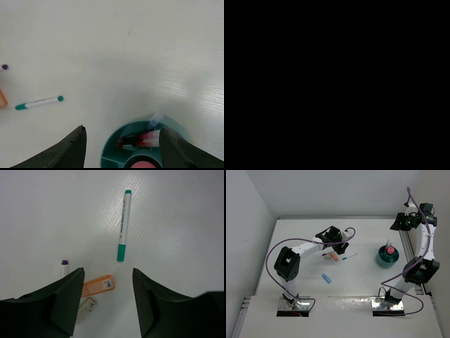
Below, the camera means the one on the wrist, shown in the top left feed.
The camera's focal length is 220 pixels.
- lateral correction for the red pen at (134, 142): right
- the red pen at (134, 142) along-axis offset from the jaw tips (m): 0.09
